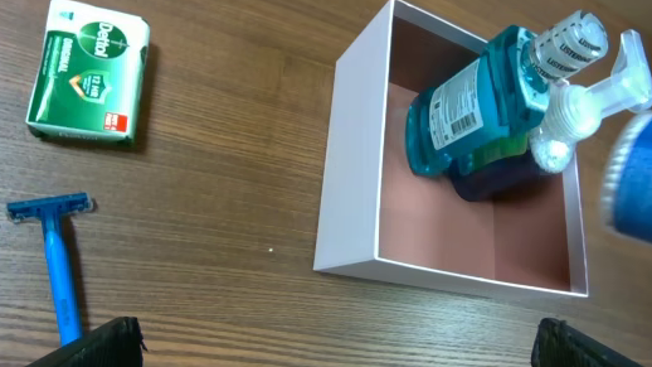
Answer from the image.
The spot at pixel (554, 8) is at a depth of 21.9 inches.
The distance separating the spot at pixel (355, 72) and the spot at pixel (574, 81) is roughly 14.8 inches.
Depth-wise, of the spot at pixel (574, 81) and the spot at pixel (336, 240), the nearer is the spot at pixel (336, 240).
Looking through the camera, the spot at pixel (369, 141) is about 10.6 inches away.
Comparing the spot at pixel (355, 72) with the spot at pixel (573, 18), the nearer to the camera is the spot at pixel (573, 18).
